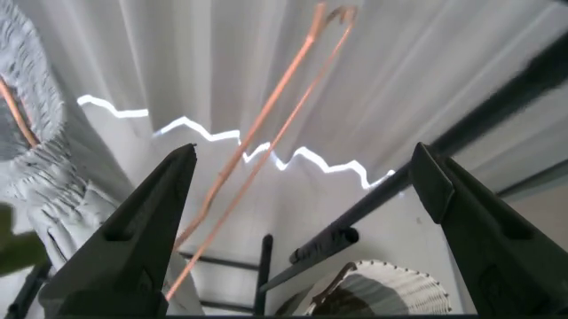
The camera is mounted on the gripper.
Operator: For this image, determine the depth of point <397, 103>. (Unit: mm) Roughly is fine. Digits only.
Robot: 1034
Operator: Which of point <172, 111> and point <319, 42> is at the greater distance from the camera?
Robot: point <172, 111>
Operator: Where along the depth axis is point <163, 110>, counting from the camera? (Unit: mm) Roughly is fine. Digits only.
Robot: 1186
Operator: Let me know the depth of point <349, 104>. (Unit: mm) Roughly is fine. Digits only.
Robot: 1063
